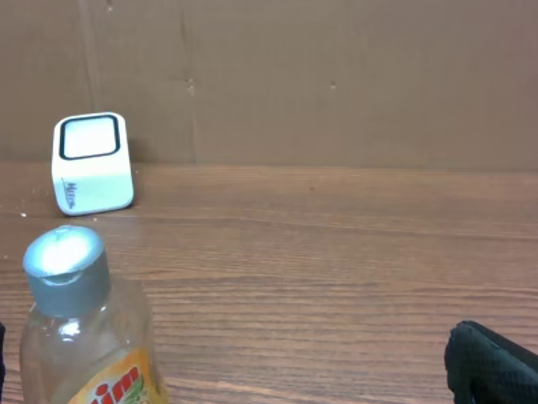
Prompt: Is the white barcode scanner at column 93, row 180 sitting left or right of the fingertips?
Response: left

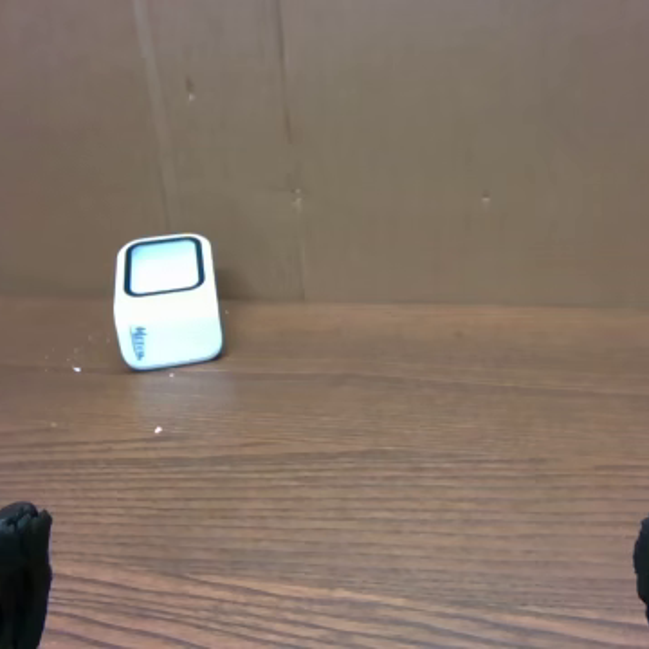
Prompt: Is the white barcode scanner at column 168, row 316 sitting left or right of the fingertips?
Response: left

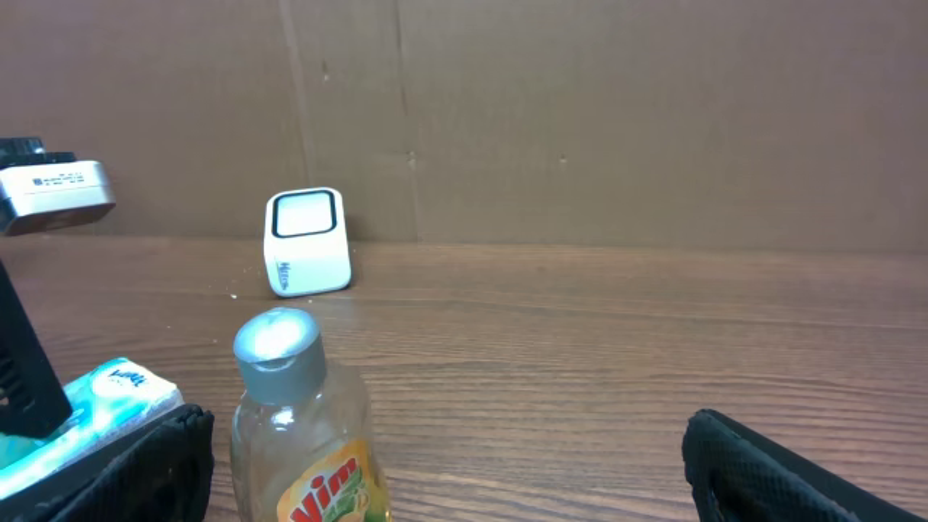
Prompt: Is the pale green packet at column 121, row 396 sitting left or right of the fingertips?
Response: left

